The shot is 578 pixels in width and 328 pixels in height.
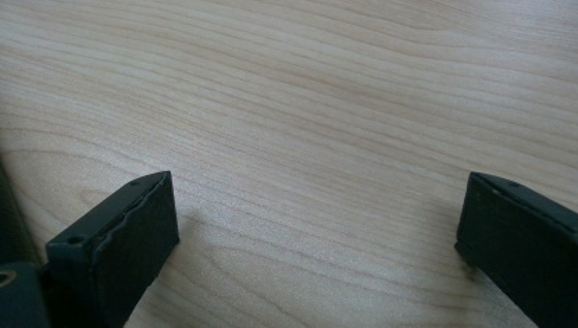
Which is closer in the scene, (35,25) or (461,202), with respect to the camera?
(461,202)

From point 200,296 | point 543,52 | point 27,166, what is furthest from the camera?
point 543,52

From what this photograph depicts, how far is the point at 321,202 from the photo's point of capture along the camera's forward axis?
10.0cm

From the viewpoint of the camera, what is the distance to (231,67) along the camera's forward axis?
12.9 centimetres

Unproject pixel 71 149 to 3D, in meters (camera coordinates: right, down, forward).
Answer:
(-0.080, -0.005, 0.111)

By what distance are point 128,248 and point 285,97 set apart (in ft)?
0.261

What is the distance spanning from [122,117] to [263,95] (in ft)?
0.181

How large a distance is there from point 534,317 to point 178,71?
138mm

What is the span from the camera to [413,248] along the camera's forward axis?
0.093 meters

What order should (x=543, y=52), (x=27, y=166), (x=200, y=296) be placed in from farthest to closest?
1. (x=543, y=52)
2. (x=27, y=166)
3. (x=200, y=296)

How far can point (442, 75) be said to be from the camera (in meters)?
0.125

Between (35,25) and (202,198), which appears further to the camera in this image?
(35,25)

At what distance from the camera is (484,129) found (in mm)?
112

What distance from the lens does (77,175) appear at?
0.106 meters

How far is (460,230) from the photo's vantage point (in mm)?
87

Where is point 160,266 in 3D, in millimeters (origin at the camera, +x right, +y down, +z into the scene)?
(-32, 26, 76)

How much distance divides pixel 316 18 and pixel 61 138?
11.8cm

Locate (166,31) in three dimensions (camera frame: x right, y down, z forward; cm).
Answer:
(-5.7, -6.2, 14.0)

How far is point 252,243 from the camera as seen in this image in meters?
0.094

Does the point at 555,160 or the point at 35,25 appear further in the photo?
the point at 35,25

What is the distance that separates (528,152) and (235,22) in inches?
5.20

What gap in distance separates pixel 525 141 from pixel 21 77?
20.4 cm

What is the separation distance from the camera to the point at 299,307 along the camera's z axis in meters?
0.086
